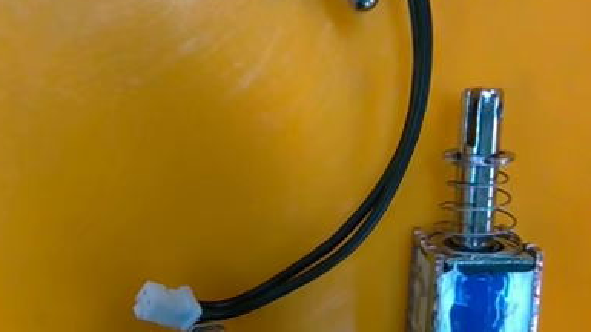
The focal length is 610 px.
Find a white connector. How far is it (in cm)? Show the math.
Pixel: (166, 305)
Edge pixels: (135, 299), (201, 312)
Size in the image = √((201 - 135)² + (312 - 299)²) = 67 px
Physical size ≈ 1.1 cm
Depth = focal length · physical size / size in the image = 610 · 1.1 / 67 = 10.0 cm
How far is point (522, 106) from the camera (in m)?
0.094
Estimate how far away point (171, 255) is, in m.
0.096
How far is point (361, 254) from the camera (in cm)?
9.9
